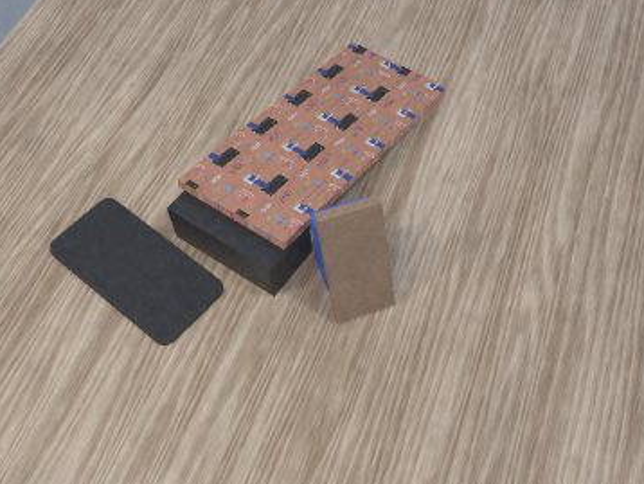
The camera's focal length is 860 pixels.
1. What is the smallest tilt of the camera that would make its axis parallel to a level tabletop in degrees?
57°
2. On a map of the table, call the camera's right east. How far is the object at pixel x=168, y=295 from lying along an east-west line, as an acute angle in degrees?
41°
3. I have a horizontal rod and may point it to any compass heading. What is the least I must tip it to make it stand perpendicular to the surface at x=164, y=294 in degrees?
90°
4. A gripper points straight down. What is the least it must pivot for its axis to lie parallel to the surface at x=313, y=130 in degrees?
79°
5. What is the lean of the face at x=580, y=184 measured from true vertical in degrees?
90°
